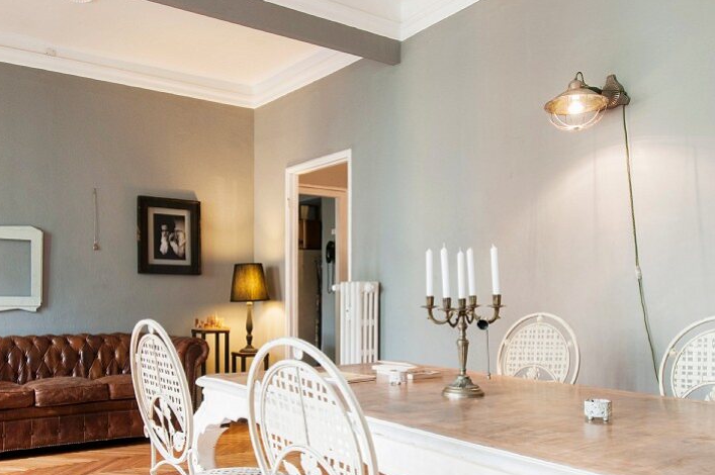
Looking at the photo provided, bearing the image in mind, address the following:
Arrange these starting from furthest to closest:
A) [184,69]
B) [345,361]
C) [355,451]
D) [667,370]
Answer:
[184,69]
[345,361]
[667,370]
[355,451]

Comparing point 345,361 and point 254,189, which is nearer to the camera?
point 345,361

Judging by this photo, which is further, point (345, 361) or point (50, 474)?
point (345, 361)

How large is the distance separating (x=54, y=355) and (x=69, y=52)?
97.1 inches

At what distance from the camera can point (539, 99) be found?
3856 mm

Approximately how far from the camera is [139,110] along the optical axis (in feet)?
19.4

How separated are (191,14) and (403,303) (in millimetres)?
2566

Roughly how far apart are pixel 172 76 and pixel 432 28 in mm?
2554

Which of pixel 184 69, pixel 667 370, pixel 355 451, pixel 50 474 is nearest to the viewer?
pixel 355 451

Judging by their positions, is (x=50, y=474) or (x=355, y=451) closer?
(x=355, y=451)

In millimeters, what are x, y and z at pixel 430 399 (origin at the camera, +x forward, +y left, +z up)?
(2080, -228, -511)

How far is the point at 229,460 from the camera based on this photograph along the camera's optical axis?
13.9 feet

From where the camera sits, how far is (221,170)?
250 inches

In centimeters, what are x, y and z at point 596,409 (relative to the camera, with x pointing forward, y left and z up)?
(173, -62, -45)

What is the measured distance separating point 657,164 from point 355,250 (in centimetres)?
252

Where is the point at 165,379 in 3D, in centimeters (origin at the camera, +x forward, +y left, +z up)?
(203, 60, -44)

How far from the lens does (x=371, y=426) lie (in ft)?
5.74

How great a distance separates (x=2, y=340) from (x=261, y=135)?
293 centimetres

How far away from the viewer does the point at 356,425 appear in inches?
51.1

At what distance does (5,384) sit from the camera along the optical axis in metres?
4.49

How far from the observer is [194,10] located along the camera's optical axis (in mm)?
3982

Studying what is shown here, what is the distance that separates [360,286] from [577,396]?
281 centimetres

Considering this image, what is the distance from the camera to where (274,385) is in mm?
1518
